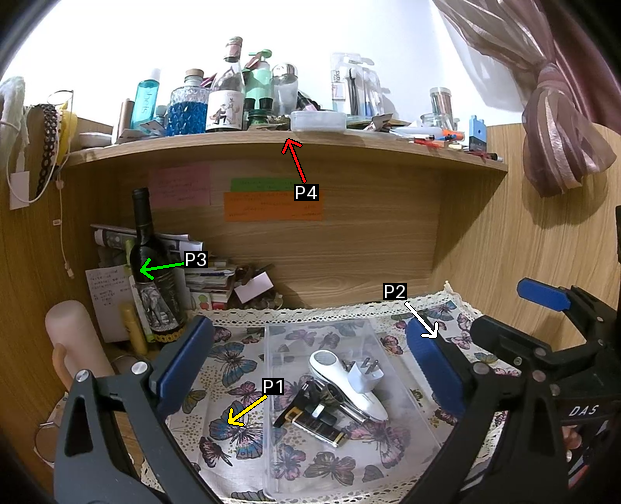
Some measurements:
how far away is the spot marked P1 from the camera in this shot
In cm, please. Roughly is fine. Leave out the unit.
23
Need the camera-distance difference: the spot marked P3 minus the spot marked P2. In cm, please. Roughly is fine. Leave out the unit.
20
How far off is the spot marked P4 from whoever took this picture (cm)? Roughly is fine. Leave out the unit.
25
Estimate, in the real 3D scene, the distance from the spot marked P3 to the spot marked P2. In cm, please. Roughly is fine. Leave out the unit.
35
